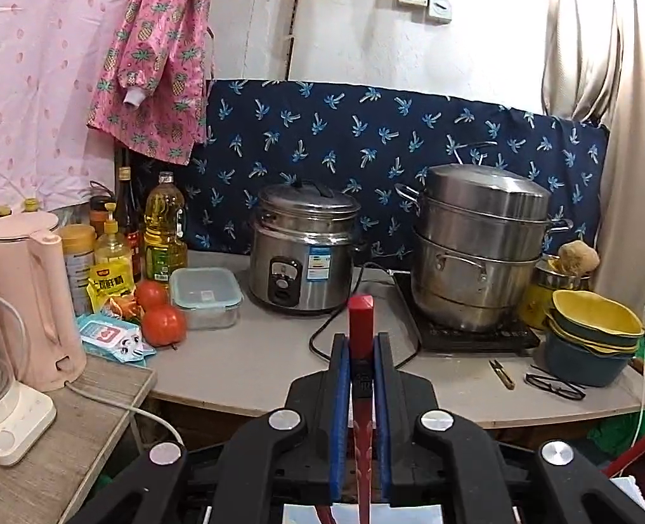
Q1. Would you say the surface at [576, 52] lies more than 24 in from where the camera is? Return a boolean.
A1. true

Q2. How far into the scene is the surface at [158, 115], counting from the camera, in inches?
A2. Estimated at 35.9 in.

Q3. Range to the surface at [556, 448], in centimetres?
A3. 6.2 cm, roughly.

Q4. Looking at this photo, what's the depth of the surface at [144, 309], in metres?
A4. It's 0.721 m away.

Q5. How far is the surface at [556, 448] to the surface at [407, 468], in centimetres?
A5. roughly 3.1 cm

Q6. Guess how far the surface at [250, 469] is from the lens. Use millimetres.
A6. I'd estimate 66 mm.

